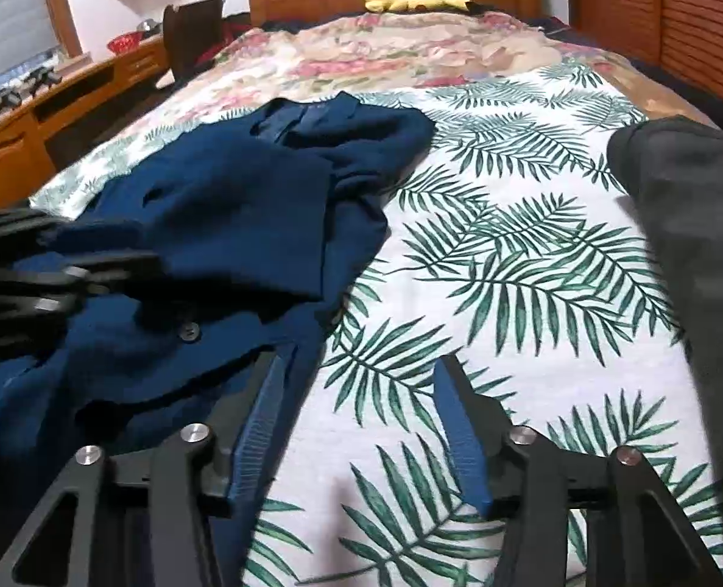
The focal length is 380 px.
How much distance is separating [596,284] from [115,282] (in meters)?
0.277

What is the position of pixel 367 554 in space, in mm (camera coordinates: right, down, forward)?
(3, 107, 126)

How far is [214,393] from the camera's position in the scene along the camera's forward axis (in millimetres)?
198

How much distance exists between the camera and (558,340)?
7.62 inches

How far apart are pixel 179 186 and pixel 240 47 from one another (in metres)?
1.529

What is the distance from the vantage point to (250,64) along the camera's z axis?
3.792 feet

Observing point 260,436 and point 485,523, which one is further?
point 485,523

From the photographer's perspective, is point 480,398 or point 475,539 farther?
point 475,539

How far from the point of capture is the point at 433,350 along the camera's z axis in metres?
0.208

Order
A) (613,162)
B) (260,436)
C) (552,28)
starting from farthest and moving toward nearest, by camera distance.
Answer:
(552,28)
(613,162)
(260,436)

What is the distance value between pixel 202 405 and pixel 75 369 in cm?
9.9

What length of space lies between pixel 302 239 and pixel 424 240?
0.313ft

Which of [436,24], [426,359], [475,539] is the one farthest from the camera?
[436,24]

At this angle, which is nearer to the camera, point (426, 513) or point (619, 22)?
point (426, 513)

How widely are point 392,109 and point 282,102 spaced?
8.94 inches

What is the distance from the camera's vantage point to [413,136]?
38.7cm

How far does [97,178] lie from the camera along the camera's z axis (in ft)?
1.870

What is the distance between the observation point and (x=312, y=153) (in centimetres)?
31.5

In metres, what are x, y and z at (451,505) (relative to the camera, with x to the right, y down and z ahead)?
(0.039, 0.092, 0.140)

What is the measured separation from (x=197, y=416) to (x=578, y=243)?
0.284 m

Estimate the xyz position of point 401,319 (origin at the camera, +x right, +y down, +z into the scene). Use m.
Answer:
(0.025, 0.016, 0.232)

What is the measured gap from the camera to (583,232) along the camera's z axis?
0.254m

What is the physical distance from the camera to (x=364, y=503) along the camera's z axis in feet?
0.476
